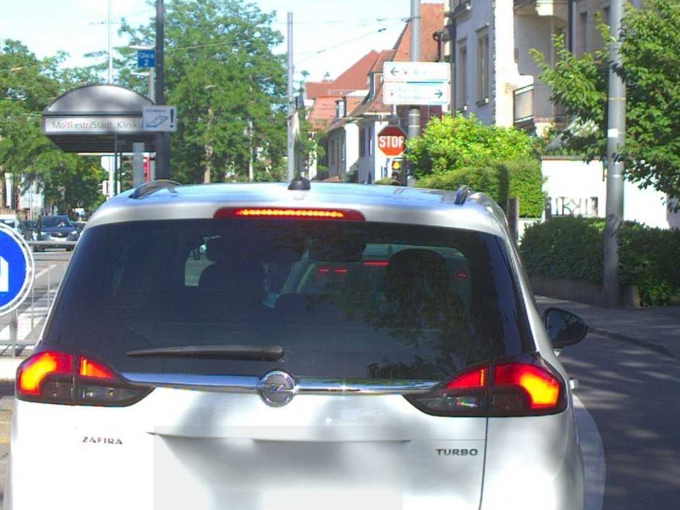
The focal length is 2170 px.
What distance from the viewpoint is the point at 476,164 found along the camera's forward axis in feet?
189

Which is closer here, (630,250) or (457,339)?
(457,339)

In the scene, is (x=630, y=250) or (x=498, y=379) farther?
(x=630, y=250)

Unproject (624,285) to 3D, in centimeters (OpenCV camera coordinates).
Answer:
(452, 49, 3477)

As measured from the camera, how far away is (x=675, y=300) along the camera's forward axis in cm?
3448

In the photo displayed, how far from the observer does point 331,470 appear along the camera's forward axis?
6.29 meters

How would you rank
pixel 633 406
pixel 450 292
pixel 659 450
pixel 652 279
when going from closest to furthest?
1. pixel 450 292
2. pixel 659 450
3. pixel 633 406
4. pixel 652 279

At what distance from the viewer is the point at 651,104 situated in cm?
3514

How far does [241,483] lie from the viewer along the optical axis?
6.25 meters

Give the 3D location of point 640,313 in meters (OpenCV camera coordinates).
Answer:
(4.46, 0.86, 32.53)

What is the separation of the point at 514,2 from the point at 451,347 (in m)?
61.7

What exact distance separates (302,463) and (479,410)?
0.54m

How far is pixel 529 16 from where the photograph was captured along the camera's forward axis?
67021 millimetres

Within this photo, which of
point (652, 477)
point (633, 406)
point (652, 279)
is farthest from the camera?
point (652, 279)

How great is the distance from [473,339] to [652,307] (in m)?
28.4

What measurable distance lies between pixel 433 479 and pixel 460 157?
5079cm

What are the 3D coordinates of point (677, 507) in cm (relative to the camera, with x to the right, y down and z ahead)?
(186, 138, 1207)

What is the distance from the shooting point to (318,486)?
6258mm

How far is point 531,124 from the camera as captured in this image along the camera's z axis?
67.1 meters

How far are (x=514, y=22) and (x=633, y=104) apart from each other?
33.2 meters

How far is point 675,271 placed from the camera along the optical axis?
3432cm

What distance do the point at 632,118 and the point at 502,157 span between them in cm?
2228

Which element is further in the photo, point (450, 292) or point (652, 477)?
point (652, 477)
